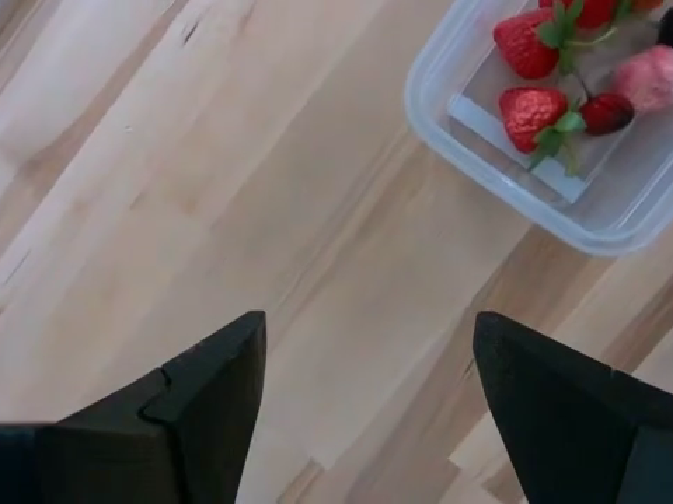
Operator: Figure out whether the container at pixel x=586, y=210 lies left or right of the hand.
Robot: Right, I think.
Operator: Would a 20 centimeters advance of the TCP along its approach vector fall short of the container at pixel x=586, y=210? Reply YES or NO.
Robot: NO
